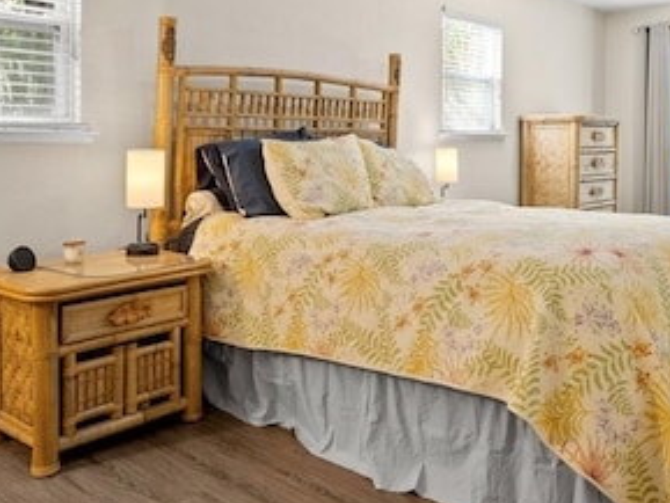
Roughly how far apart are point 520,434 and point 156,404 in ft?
4.76

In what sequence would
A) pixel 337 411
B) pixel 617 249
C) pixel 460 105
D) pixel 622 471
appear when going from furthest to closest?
pixel 460 105, pixel 337 411, pixel 617 249, pixel 622 471

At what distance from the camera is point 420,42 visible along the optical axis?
4.89 meters

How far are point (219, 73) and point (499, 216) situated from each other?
5.07 ft

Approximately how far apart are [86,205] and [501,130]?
3522 millimetres

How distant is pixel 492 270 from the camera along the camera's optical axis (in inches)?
88.0

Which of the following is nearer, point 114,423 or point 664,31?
point 114,423

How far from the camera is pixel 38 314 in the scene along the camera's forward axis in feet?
8.30

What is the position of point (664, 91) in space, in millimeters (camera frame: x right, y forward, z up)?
(3228, 6605, 1564)

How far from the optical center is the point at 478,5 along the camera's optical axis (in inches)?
210

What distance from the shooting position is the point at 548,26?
618 centimetres

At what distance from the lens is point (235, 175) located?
3.24 m

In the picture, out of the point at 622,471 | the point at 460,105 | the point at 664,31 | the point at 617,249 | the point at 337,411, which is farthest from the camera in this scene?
the point at 664,31

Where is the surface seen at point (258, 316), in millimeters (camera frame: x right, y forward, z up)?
(-290, 2892, -244)

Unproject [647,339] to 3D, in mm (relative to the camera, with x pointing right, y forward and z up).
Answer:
(882, 1971, -244)

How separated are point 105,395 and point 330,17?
8.47 feet

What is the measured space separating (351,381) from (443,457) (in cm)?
45

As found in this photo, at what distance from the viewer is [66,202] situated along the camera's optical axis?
3237 mm

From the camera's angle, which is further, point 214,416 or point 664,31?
point 664,31

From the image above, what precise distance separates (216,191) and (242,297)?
66 cm

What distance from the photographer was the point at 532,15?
5954mm

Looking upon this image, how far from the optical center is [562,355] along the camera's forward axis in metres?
2.00
